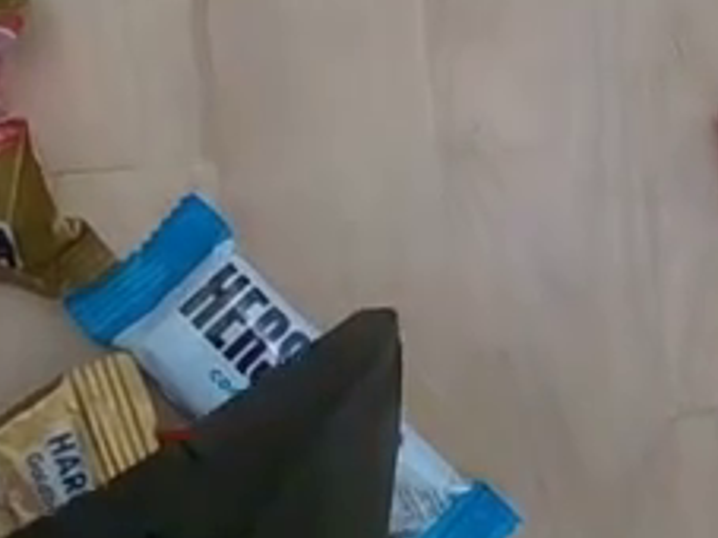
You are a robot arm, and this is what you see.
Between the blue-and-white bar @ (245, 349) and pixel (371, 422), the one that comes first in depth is pixel (371, 422).
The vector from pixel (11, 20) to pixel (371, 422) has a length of six inches.
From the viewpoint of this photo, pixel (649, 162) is nine inches away.
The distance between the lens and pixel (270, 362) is eight inches.
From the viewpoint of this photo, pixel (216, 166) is nine inches away.
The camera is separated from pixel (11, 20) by eight inches.
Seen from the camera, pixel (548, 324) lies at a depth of nine inches.
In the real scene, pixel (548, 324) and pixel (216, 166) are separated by three inches, point to point.
